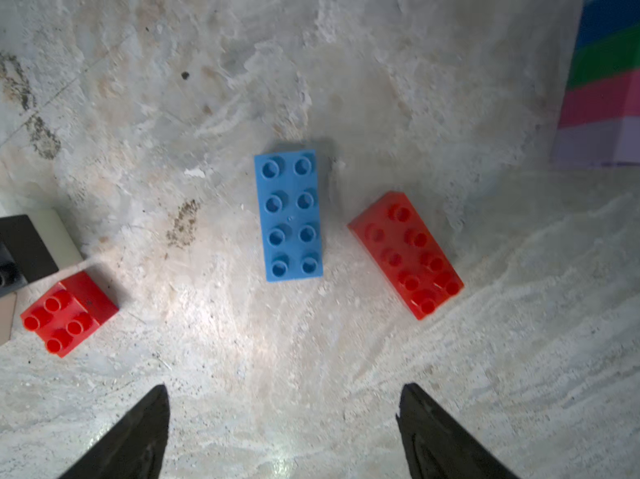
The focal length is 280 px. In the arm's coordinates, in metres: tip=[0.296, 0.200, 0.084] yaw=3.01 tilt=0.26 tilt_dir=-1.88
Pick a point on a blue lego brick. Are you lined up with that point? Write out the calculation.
Blue lego brick: pixel (287, 196)
Going straight down, the gripper lands at: (276, 300)
Error right in the image ≈ 0.005 m
Error up in the image ≈ 0.061 m
Image right, in the arm's axes = (cos(yaw), sin(yaw)) = (cos(3.01), sin(3.01)) = (-0.991, 0.131)
Image up, in the arm's axes = (-sin(yaw), cos(yaw)) = (-0.131, -0.991)
Move = error right · image right + error up · image up = 0.005 · (-0.991, 0.131) + 0.061 · (-0.131, -0.991) = (-0.013, -0.060) m
Goal = tip + move = (0.296, 0.200) + (-0.013, -0.060) = (0.283, 0.140) m
Length of the move = √((-0.013)² + (-0.060)²) = 0.061 m
Lined up (within 0.02 m)? 0.061 ≥ 0.02, so no
